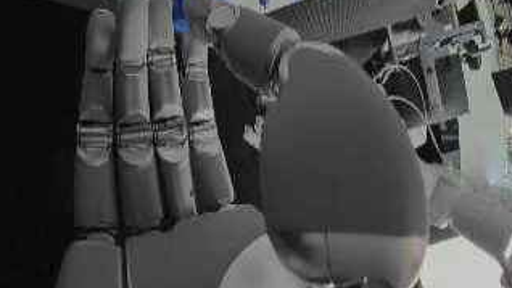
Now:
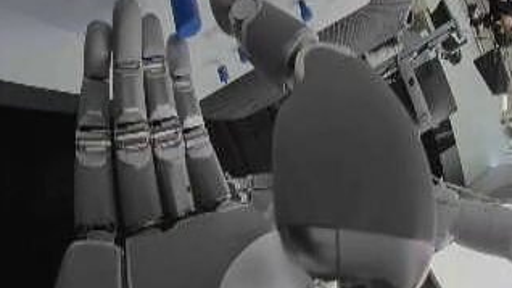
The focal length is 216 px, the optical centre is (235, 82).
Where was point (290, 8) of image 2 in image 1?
out of view
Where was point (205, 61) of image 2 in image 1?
out of view
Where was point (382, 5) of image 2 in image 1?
out of view
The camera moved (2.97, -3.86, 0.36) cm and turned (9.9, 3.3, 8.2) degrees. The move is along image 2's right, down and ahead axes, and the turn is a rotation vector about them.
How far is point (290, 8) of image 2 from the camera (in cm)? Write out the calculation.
In image 1: out of view, so can't triangulate
Depth by eye ≈ 24.2 cm
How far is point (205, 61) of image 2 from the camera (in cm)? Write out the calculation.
In image 1: out of view, so can't triangulate
Depth by eye ≈ 28.8 cm
